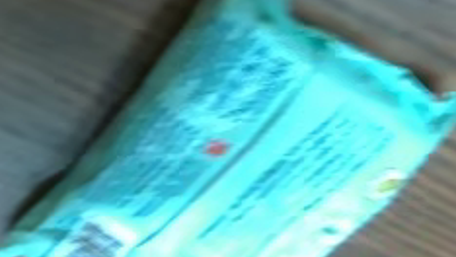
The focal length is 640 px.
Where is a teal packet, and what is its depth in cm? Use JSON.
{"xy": [271, 137], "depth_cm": 16.0}
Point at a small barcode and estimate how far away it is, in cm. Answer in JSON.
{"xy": [94, 246], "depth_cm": 18.6}
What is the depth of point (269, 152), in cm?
16.3
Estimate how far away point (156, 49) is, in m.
0.180
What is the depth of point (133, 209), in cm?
17.8
